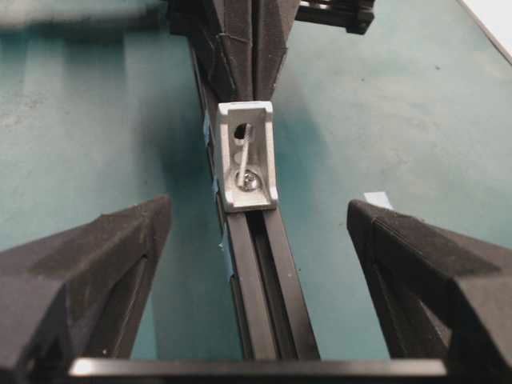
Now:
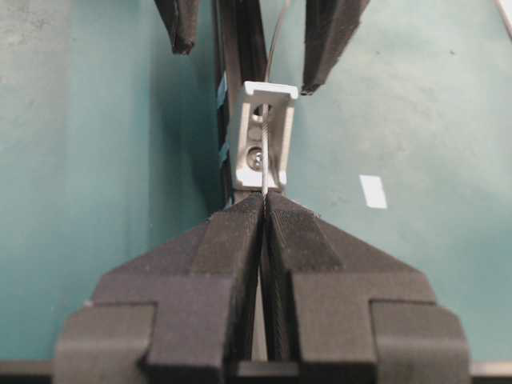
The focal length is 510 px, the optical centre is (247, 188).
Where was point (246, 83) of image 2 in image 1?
[220, 105]
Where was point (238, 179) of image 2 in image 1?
[228, 201]
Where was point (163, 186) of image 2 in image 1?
hidden
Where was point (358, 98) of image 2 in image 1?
[349, 122]
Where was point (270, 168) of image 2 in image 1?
[259, 187]
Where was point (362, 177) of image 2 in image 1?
[366, 194]
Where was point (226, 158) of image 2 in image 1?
[218, 187]
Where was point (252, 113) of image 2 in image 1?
[233, 135]
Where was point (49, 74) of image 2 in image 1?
[44, 145]
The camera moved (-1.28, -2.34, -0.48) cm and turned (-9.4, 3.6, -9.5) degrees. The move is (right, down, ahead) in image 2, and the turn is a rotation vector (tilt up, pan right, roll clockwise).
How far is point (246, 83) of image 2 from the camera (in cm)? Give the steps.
Match in image 1: (220, 105)
Lens distortion: small
Without the rotation = (220, 105) rotated by (9.4, -3.6, 9.5) degrees = (208, 9)
Shift in y = 9 − 83 = -74 px
Pixels from centre = 9 − 188 = -179 px
Depth = (focal length × move down − pixels from centre × move ahead) ÷ shift = (510 × (-2.34) − (-179) × (-0.48)) ÷ (-74) = (-1193.4 − 85.92) ÷ (-74) = -1279.32 ÷ (-74) = 17.3 cm
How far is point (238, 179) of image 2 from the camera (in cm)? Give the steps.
Match in image 1: (228, 201)
Lens distortion: small
Without the rotation = (228, 201) rotated by (9.4, -3.6, 9.5) degrees = (201, 111)
Shift in y = 111 − 179 = -68 px
Pixels from centre = 111 − 188 = -77 px
Depth = (focal length × move down − pixels from centre × move ahead) ÷ shift = (510 × (-2.34) − (-77) × (-0.48)) ÷ (-68) = (-1193.4 − 36.96) ÷ (-68) = -1230.36 ÷ (-68) = 18.1 cm
